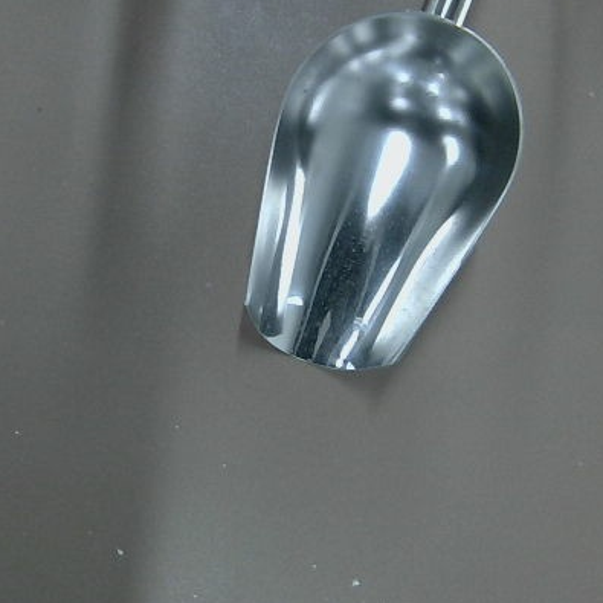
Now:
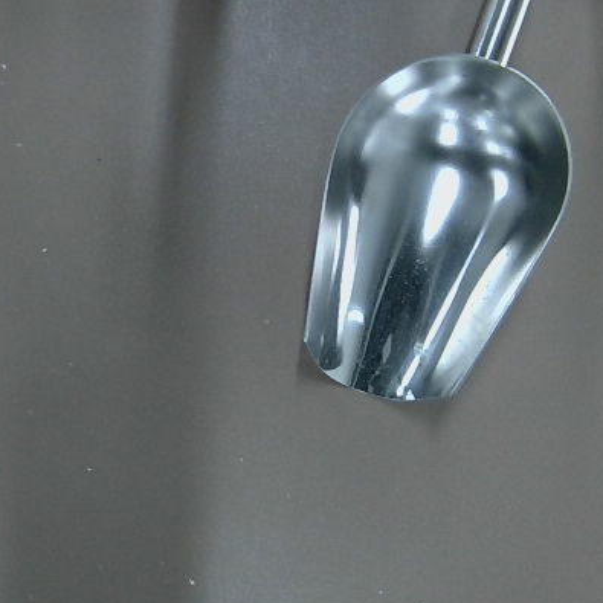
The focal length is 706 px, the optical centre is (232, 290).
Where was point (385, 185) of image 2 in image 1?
[333, 149]
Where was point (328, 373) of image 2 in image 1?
[270, 339]
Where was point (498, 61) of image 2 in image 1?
[453, 21]
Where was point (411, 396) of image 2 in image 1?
[351, 366]
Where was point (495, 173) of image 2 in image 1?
[446, 139]
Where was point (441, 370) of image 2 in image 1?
[383, 340]
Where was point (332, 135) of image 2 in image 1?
[283, 96]
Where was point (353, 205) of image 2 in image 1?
[299, 168]
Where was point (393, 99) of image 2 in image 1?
[345, 58]
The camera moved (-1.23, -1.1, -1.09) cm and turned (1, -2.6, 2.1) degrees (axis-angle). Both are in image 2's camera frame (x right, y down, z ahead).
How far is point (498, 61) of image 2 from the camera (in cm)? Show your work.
Match in image 1: (453, 21)
Lens distortion: small
Without the rotation = (453, 21) rotated by (-1, 2.6, -2.1) degrees = (477, 23)
Parallax in y = 23 - 61 = -38 px
Pixels from centre = 23 - 290 = -267 px
Depth = (focal length * move down - pixels from centre * move ahead) / parallax = (706 * (-1.1) - (-267) * (-1.09)) / (-38) = (-776.6 - 291.03) / (-38) = -1067.63 / (-38) = 28.1 cm
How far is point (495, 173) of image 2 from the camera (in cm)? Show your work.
Match in image 1: (446, 139)
Lens distortion: small
Without the rotation = (446, 139) rotated by (-1, 2.6, -2.1) degrees = (475, 141)
Parallax in y = 141 - 173 = -32 px
Pixels from centre = 141 - 290 = -149 px
Depth = (focal length * move down - pixels from centre * move ahead) / parallax = (706 * (-1.1) - (-149) * (-1.09)) / (-32) = (-776.6 - 162.41) / (-32) = -939.01 / (-32) = 29.3 cm
